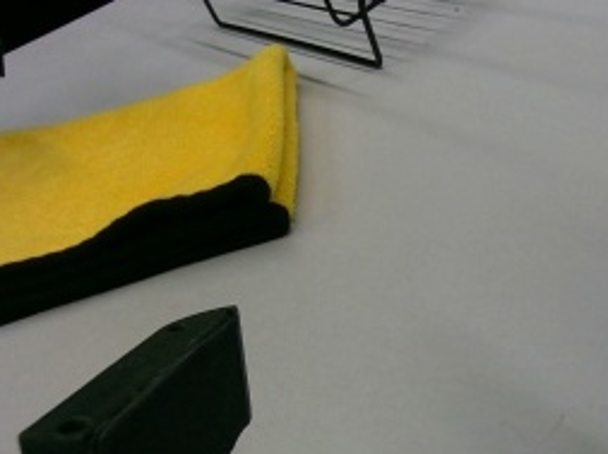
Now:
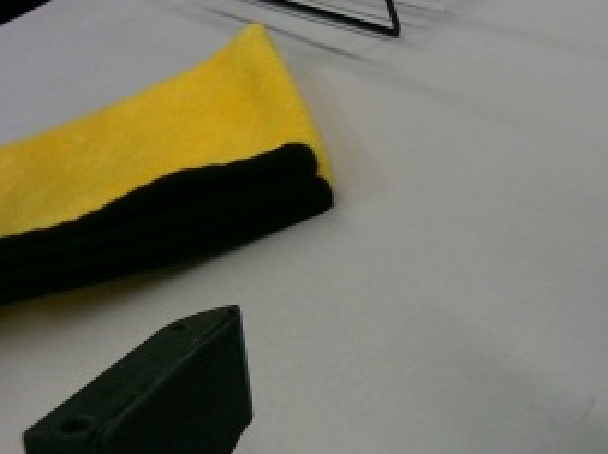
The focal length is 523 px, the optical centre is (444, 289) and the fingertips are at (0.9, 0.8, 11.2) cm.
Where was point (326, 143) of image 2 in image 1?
[305, 168]
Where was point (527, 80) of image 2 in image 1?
[502, 109]
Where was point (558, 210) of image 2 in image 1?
[529, 232]
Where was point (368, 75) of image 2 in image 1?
[350, 104]
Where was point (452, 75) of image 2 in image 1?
[431, 105]
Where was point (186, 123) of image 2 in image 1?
[190, 130]
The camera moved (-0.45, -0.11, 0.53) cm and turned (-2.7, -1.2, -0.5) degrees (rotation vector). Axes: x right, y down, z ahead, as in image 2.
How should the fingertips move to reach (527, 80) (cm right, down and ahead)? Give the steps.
In image 1: (502, 109)
Lens distortion: small, but the parallax is too slight for a reliable depth
Depth by eye ≈ 25.3 cm
Right of the camera = (x - centre x) · depth / focal length = (527 - 444) · 25.3 / 523 = 4.0 cm
Down from the camera = (y - centre y) · depth / focal length = (80 - 289) · 25.3 / 523 = -10.1 cm
From the fingertips = (right, down, depth) - fingertips = (4.0, -10.1, 25.3) - (0.9, 0.8, 11.2) = (3.1, -10.9, 14.1) cm
Between the fingers? no
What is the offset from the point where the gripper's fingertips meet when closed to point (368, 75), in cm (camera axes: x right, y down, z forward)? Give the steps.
In image 1: (350, 104)
Lens distortion: small
Without the rotation = (350, 104) rotated by (2.7, 1.2, 0.5) degrees = (361, 76)
Shift in x = 361 - 368 = -7 px, too small to triangulate
Depth by eye ≈ 28.7 cm
Right of the camera = (x - centre x) · depth / focal length = (368 - 444) · 28.7 / 523 = -4.2 cm
Down from the camera = (y - centre y) · depth / focal length = (75 - 289) · 28.7 / 523 = -11.7 cm
From the fingertips = (right, down, depth) - fingertips = (-4.2, -11.7, 28.7) - (0.9, 0.8, 11.2) = (-5.1, -12.5, 17.5) cm
Between the fingers? no
